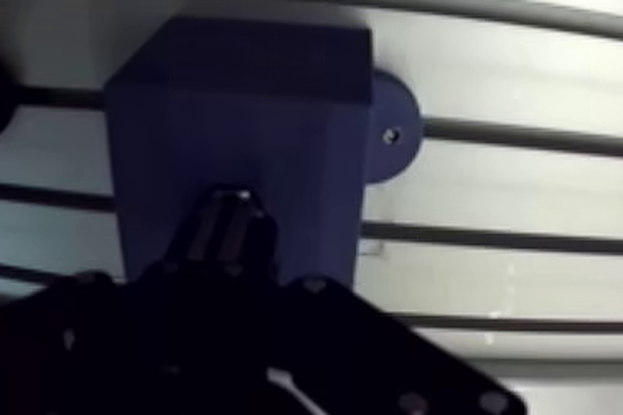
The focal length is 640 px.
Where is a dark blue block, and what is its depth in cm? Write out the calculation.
Position in the image: (239, 97)
Opposite edges: (111, 147), (365, 152)
Apparent size = √((365 − 111)² + (152 − 147)²) = 254 px
Actual size ≈ 7.2 cm
Depth = focal length × actual size ÷ apparent size = 640 × 7.2 ÷ 254 = 18.1 cm
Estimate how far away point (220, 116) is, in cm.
16.8
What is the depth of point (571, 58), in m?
0.23
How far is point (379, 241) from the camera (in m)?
0.27
